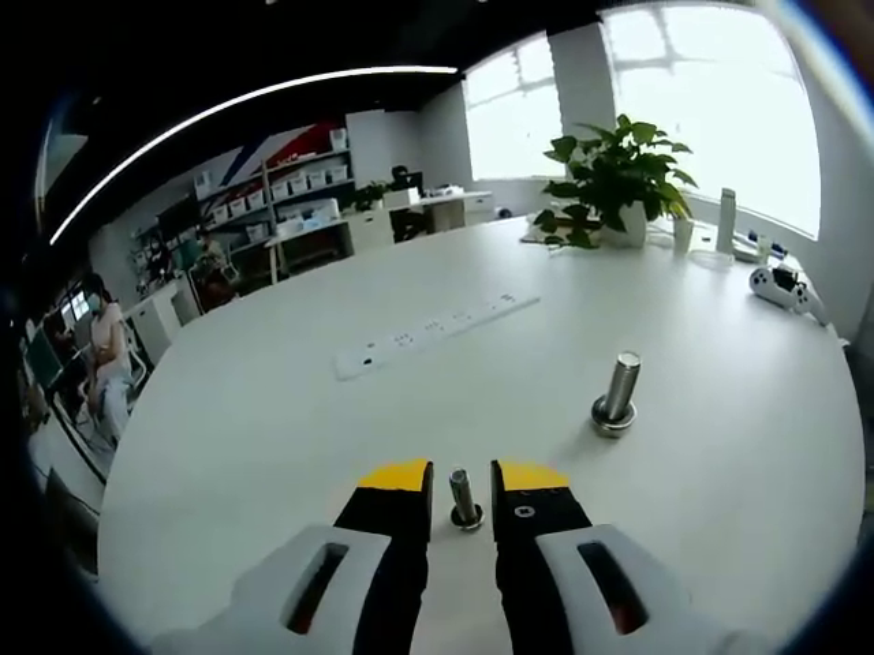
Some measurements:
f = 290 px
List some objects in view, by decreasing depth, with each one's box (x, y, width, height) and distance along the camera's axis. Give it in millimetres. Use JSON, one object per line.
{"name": "white storage bin", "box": [328, 165, 20, 18], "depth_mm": 4194}
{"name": "white storage bin", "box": [307, 171, 19, 17], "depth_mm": 4065}
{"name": "white storage bin", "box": [329, 128, 19, 23], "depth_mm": 3953}
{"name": "white storage bin", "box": [287, 171, 22, 24], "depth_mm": 3899}
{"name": "white storage bin", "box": [246, 224, 20, 19], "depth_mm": 3800}
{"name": "white storage bin", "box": [270, 180, 21, 21], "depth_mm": 3791}
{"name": "white storage bin", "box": [247, 190, 18, 20], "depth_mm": 3593}
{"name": "white storage bin", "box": [229, 198, 18, 19], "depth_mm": 3453}
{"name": "white storage bin", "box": [384, 187, 35, 22], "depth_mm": 3034}
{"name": "green potted plant", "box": [343, 181, 46, 32], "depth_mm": 3030}
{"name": "green potted plant", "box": [534, 115, 162, 133], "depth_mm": 487}
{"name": "white power strip", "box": [335, 292, 204, 89], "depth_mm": 314}
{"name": "silver metal bolt", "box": [591, 351, 49, 86], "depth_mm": 175}
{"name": "silver metal bolt", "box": [449, 468, 34, 63], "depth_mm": 134}

